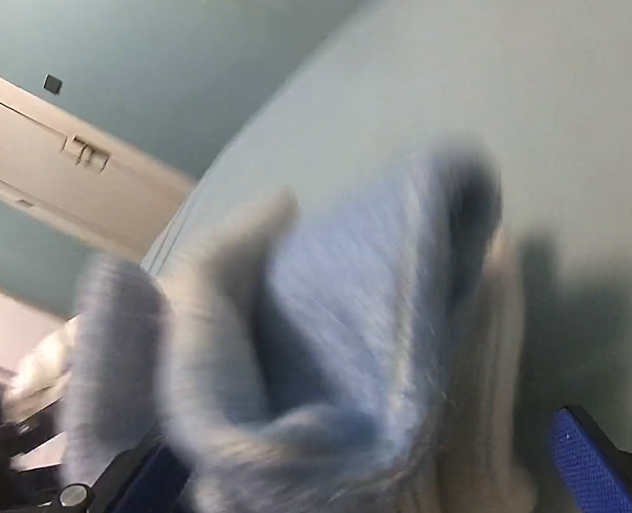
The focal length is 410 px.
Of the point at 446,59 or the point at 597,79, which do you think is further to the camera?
the point at 446,59

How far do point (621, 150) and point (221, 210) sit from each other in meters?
0.407

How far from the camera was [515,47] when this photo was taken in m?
0.224

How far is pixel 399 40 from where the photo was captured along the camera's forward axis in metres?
0.362

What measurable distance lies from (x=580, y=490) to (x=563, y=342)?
6.2cm

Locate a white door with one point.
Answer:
(44, 152)

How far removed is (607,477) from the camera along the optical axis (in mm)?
61

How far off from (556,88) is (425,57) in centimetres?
14.6

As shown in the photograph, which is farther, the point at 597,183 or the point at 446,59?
the point at 446,59

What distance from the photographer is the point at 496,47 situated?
0.238m

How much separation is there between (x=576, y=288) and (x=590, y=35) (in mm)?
170

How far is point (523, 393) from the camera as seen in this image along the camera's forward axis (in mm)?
125

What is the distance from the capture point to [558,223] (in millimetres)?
145

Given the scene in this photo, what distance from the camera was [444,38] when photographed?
0.297 meters

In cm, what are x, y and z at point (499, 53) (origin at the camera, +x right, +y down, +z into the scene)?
(11.7, -14.2, 23.3)

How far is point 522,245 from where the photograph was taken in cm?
15.4

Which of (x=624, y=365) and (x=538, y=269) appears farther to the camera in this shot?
(x=538, y=269)

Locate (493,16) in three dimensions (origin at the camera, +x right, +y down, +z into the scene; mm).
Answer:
(131, -197, 264)
